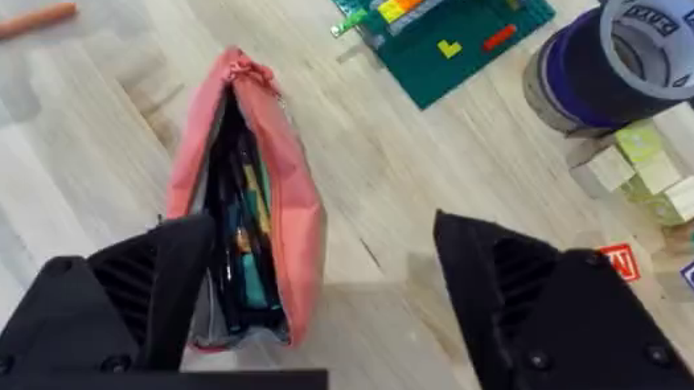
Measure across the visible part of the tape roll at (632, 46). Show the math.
True span ~ 9.0 cm
Edges: (601, 5), (650, 116)
Apparent span = sqrt((650 - 601)**2 + (116 - 5)**2) = 121 px
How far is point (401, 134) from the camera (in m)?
0.42
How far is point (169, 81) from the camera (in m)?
0.43
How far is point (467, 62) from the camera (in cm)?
43.2
